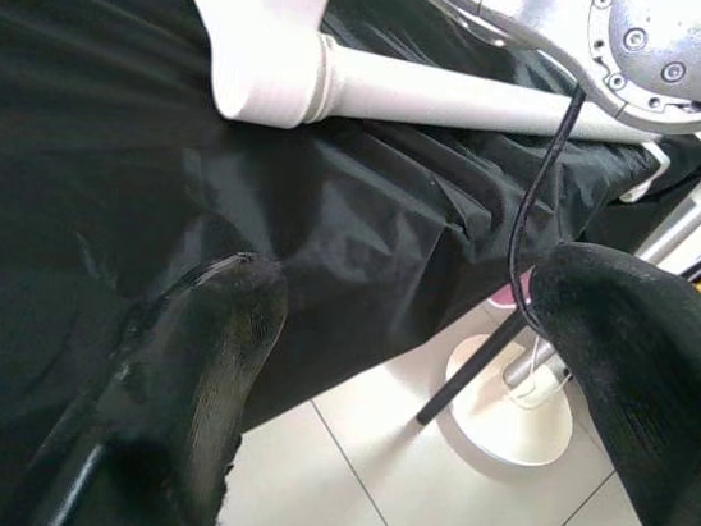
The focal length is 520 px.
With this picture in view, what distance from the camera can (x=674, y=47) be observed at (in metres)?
0.129

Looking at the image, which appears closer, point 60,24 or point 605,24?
point 605,24

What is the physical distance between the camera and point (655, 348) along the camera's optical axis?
0.216ft

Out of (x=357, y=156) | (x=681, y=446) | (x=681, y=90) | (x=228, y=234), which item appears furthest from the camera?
(x=357, y=156)

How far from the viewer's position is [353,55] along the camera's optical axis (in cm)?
24.5

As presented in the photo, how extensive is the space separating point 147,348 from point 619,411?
2.55 inches

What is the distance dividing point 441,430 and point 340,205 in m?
0.933

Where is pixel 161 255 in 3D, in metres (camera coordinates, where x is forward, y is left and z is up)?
(0.163, 0.059, 0.003)

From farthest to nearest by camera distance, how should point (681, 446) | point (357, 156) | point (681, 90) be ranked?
point (357, 156) > point (681, 90) > point (681, 446)

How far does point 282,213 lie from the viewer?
204 mm

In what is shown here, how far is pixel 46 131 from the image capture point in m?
0.177

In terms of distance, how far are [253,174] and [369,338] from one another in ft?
0.290

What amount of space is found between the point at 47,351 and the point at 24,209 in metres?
0.047

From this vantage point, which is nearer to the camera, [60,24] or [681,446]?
[681,446]

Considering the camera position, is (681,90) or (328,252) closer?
(681,90)

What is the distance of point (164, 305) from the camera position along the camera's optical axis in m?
0.074

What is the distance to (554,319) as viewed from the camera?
3.67 inches

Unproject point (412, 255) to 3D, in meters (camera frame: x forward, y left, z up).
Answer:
(0.241, -0.029, 0.004)

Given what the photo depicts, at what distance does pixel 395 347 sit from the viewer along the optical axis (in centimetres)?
25.9

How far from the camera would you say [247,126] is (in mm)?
229

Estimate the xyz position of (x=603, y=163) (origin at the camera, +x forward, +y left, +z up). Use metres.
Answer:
(0.400, -0.199, 0.079)

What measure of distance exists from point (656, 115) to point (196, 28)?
0.215m

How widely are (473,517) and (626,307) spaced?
1012 mm
